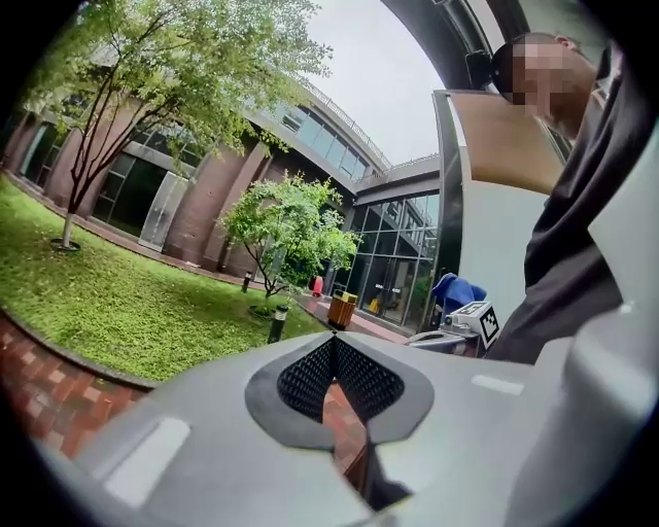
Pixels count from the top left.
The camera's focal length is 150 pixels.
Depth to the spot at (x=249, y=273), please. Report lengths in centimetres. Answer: 380.8 centimetres
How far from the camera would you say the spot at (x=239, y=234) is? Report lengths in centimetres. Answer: 235.7 centimetres
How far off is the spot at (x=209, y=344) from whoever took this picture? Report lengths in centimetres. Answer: 123.7 centimetres
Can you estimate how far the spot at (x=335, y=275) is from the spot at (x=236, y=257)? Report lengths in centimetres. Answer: 439.2 centimetres
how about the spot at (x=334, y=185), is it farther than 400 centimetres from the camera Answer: yes
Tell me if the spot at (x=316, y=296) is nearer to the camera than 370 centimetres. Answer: no
